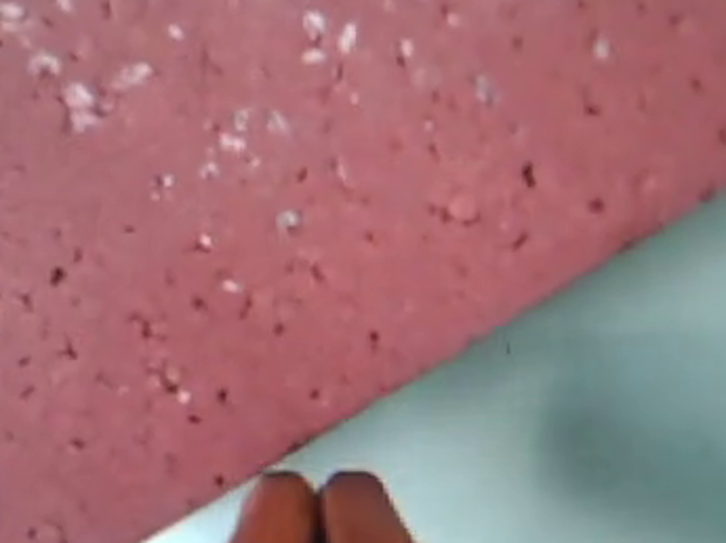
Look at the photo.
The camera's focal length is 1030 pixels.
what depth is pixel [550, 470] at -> 15.9cm.
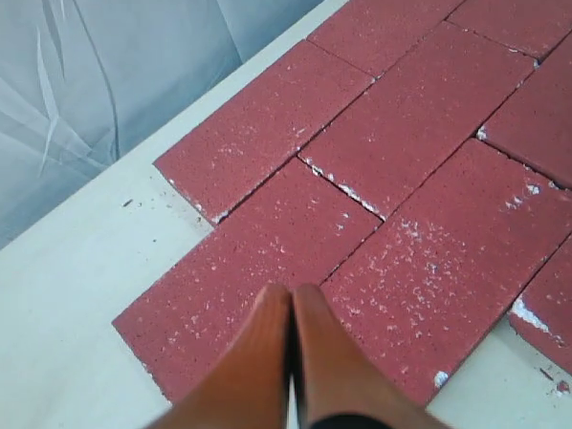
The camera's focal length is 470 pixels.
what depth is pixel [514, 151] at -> 42.7cm.
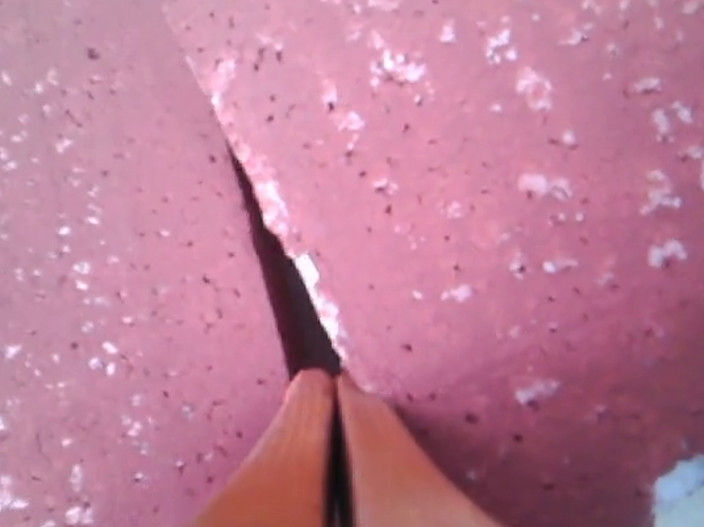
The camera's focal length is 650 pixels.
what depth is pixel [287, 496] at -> 7.6cm.
